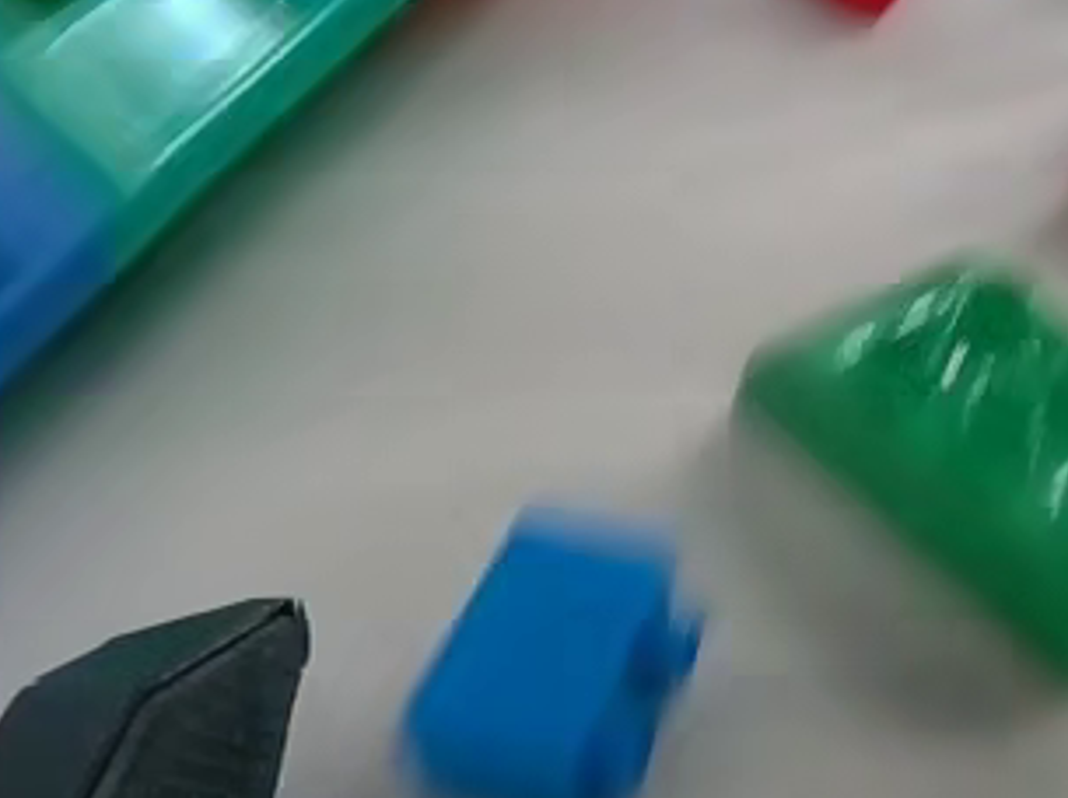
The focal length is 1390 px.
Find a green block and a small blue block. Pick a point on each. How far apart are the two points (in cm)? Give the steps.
Green block: at (1062, 477), depth ≈ 16.0 cm
Small blue block: at (530, 719), depth ≈ 14.1 cm
Gap across the image ≈ 6.5 cm
Depth gap = 16.0 - 14.1 = 1.9 cm
Distance = √(gap across the image² + depth gap²) = √(6.5² + 1.9²) = 6.8 cm
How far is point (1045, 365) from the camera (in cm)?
17.2
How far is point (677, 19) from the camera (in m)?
0.269
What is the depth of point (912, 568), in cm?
17.1
